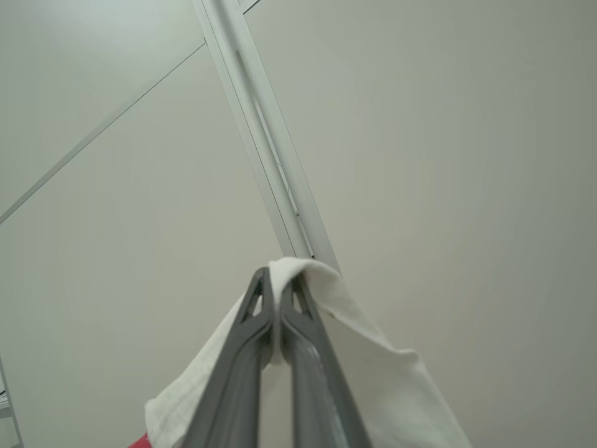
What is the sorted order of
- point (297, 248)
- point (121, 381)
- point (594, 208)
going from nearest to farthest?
point (594, 208) → point (297, 248) → point (121, 381)

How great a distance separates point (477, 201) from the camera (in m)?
0.34

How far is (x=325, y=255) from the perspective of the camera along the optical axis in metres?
0.41

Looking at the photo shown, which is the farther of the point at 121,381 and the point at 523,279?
the point at 121,381

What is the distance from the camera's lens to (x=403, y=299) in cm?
37.4

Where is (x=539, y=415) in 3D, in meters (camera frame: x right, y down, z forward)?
(0.253, 0.202, 0.329)

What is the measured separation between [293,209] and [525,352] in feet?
0.99

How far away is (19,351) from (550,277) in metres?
0.99

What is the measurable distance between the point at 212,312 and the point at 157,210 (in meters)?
0.19

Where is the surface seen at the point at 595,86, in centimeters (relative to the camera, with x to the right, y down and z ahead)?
(28.9, -13.3, 30.5)

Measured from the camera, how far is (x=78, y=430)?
589mm

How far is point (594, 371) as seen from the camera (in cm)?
31.0

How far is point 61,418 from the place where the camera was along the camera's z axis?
0.60 m

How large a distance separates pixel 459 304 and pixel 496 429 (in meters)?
0.14

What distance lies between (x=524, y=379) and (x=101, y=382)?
67.7 cm

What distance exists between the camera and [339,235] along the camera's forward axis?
398mm

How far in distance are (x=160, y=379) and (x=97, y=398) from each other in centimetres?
18.3

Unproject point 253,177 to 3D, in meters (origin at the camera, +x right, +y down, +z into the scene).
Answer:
(-0.065, -0.066, 0.436)

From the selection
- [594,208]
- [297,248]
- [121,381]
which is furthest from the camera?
[121,381]

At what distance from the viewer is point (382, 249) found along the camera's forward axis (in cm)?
38.0

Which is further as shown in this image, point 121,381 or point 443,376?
point 121,381

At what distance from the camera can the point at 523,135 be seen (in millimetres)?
327
